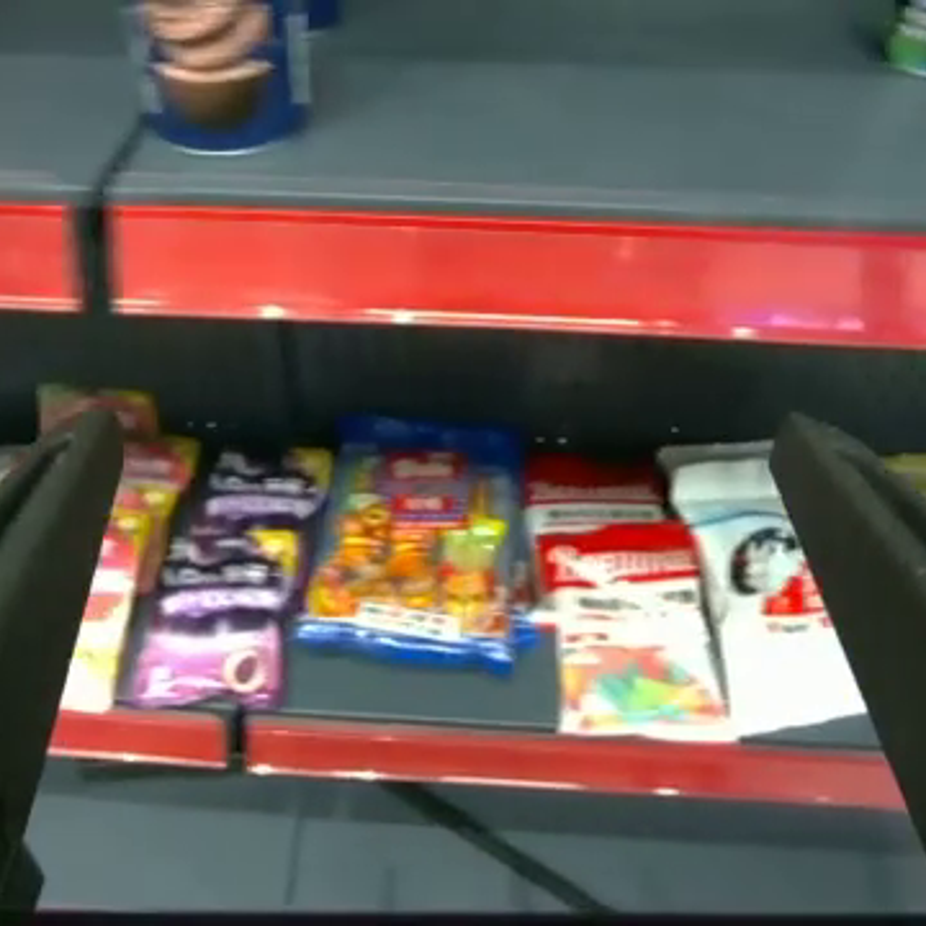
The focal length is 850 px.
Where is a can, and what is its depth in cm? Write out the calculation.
Location: (222, 52)
Opposite edges: (140, 77), (309, 77)
Size in the image = 309 - 140 = 169 px
Actual size ~ 6.7 cm
Depth = focal length * actual size / size in the image = 850 * 6.7 / 169 = 33.7 cm
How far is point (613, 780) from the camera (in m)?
0.615
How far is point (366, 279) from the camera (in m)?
0.315
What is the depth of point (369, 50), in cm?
41.8
